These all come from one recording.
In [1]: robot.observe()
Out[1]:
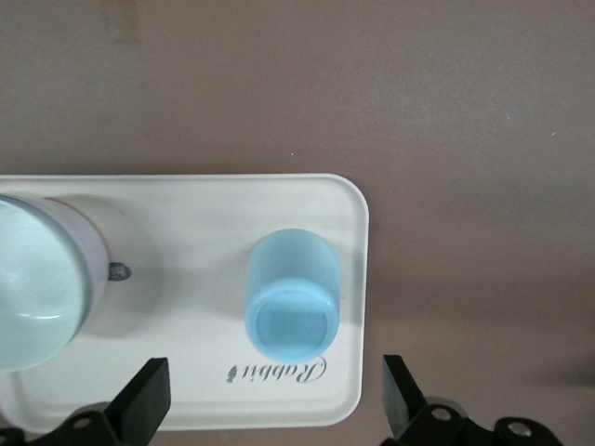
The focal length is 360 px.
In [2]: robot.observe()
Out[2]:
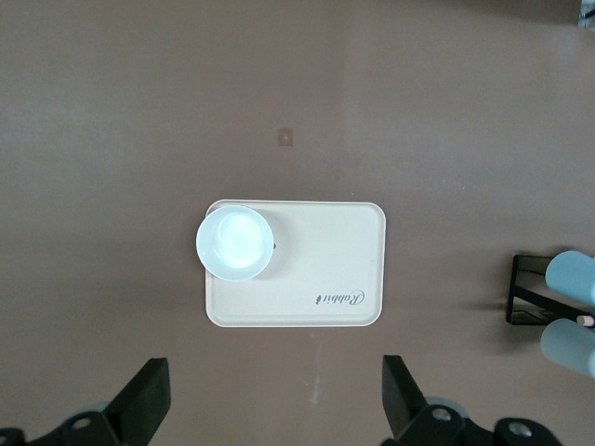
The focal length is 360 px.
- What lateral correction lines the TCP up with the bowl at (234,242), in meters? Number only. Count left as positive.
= +0.099
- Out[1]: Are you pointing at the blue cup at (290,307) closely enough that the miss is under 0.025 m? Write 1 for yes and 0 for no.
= 1
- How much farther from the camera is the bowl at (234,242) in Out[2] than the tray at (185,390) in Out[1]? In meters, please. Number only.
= 0.281
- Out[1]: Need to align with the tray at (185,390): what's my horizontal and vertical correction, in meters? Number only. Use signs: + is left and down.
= (+0.091, +0.094)
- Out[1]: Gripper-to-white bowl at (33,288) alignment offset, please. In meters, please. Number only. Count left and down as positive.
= (+0.192, -0.006)
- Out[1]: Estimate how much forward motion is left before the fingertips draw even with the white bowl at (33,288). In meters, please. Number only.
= 0.106
